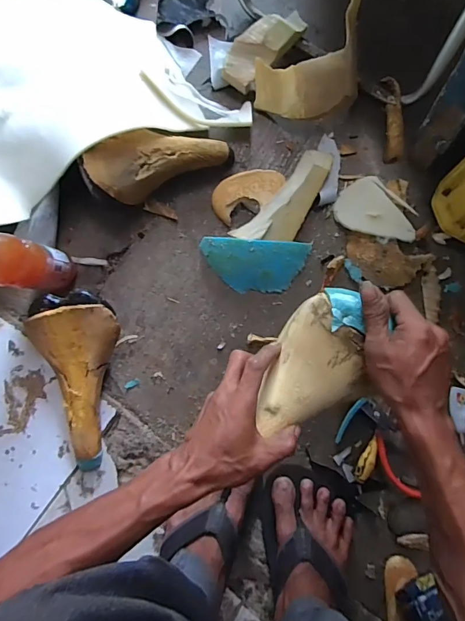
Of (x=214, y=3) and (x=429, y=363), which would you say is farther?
(x=214, y=3)

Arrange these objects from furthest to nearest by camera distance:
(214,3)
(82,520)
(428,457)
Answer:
(214,3), (82,520), (428,457)

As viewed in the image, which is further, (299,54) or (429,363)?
(299,54)

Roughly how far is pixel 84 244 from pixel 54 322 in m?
0.164

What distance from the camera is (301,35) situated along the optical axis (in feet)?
2.212

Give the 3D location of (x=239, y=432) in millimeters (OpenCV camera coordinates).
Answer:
(9, 117, 421)

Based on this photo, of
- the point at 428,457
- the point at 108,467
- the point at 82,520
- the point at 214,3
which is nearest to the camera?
the point at 428,457

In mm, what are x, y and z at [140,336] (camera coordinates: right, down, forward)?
(-145, 37, 681)

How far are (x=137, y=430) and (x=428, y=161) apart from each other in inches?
25.12

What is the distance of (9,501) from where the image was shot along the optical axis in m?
0.662

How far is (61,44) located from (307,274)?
0.584 metres

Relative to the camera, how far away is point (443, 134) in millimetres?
553

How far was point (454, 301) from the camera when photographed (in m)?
0.621

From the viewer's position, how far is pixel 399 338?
0.385 metres

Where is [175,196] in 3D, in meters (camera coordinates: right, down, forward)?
(-0.098, -0.202, 0.700)

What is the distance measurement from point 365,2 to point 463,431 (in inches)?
31.96

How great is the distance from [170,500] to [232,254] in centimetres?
35.5

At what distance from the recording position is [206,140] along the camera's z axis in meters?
0.653

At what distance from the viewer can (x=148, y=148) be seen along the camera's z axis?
63.1 cm

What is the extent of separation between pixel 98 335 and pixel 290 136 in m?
0.456

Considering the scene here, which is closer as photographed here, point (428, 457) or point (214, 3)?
point (428, 457)

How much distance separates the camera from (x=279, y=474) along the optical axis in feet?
2.049

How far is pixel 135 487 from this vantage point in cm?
42.3
